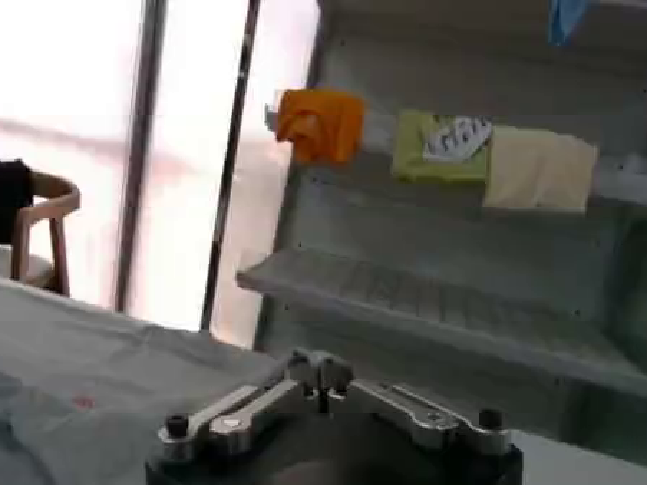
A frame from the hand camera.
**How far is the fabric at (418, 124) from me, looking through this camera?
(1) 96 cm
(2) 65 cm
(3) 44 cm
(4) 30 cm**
1

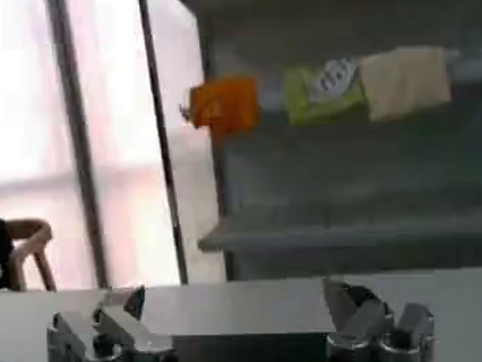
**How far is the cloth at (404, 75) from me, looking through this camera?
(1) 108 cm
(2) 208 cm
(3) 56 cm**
1

